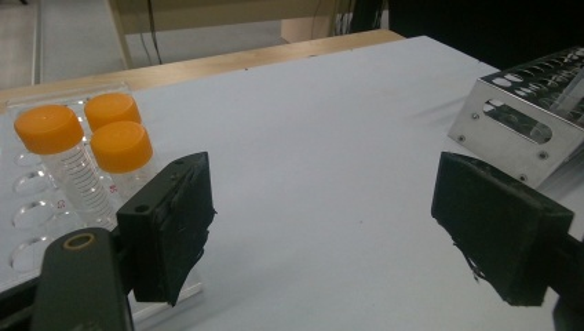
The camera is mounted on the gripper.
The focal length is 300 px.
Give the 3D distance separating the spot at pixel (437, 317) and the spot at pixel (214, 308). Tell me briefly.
Best guess: 14.6 cm.
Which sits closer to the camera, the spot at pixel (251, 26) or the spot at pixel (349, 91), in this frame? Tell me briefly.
The spot at pixel (349, 91) is in front.
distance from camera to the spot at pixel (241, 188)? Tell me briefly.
It's 26.5 cm away.
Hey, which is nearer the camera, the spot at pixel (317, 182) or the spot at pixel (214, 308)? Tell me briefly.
The spot at pixel (214, 308) is closer to the camera.
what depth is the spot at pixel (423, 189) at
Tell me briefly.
Close to 28.3 cm.
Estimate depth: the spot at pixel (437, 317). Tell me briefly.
Roughly 19.6 cm.
